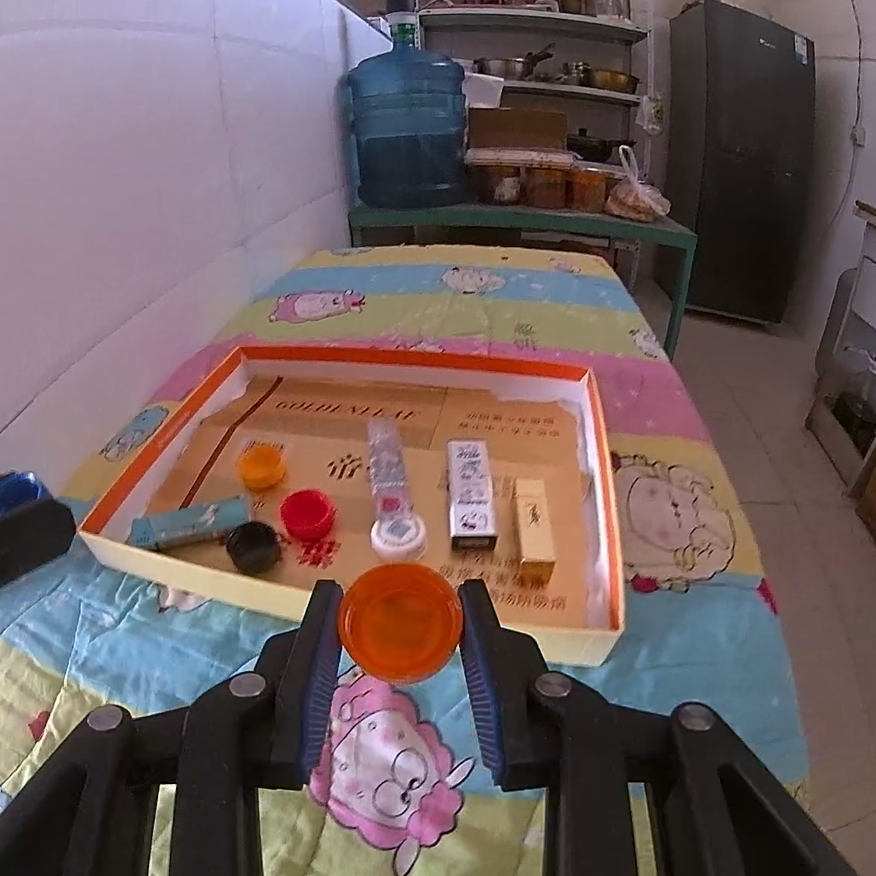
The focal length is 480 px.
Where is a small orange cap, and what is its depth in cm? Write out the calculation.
Location: (262, 465)
Edge pixels: (238, 476), (284, 461)
Span in the image = √((284 − 238)² + (476 − 461)²) = 48 px
Physical span ≈ 3.2 cm
Depth = focal length × physical span / span in the image = 480 × 3.2 / 48 = 32.0 cm
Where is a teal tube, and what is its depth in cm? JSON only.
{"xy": [190, 522], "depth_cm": 27.2}
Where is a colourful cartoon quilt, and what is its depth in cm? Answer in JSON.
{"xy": [393, 775], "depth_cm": 17.3}
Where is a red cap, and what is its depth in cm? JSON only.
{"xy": [307, 514], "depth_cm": 28.1}
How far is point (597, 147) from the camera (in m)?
1.638
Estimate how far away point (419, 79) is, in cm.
78.7
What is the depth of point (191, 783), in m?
0.054
